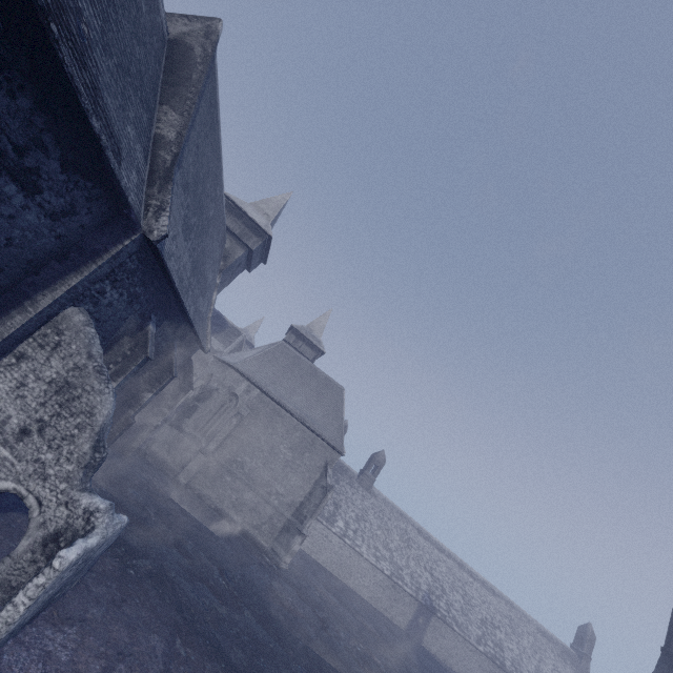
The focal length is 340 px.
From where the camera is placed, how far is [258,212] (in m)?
23.8

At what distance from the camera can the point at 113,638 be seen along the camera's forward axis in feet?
23.7

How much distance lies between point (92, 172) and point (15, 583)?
790cm

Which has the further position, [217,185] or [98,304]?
[217,185]

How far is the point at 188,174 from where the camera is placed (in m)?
10.8

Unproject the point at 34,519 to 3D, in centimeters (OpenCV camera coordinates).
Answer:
(-592, 359, 659)

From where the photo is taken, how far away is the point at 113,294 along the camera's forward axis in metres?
9.02

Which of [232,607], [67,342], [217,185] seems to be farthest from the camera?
[217,185]

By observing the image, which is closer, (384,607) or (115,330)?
(115,330)

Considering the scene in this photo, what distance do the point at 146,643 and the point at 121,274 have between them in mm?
8804

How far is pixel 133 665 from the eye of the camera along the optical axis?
699 cm

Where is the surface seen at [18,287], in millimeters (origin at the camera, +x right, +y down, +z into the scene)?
(-6794, -1044, 7188)

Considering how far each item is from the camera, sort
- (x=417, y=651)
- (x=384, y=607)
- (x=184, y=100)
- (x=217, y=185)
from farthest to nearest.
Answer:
(x=384, y=607), (x=417, y=651), (x=217, y=185), (x=184, y=100)

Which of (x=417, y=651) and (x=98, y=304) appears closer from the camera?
(x=98, y=304)

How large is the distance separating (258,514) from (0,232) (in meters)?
20.1

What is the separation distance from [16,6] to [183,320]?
11.5 metres

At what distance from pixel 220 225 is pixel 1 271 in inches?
514

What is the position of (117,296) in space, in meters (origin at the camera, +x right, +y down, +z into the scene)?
(-6.01, -1.11, 9.22)

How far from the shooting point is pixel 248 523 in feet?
68.9

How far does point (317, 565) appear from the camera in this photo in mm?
29750

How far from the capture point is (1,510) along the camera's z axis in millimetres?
8180

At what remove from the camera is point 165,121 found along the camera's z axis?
9.09m

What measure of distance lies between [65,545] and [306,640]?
12282mm
